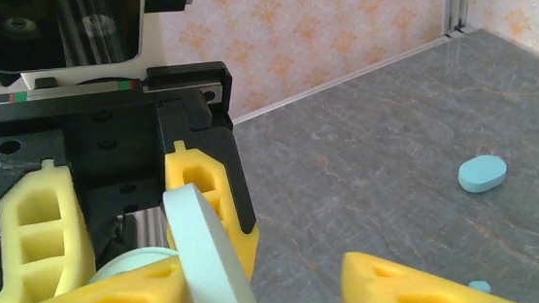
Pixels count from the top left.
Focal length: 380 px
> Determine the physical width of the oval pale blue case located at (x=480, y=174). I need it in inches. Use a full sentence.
The estimated width of the oval pale blue case located at (x=480, y=174) is 1.7 in.
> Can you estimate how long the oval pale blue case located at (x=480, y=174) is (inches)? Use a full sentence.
Based on the photo, the length of the oval pale blue case located at (x=480, y=174) is estimated at 2.5 in.
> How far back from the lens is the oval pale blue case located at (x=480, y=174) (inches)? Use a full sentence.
The depth of the oval pale blue case located at (x=480, y=174) is 19.0 in.
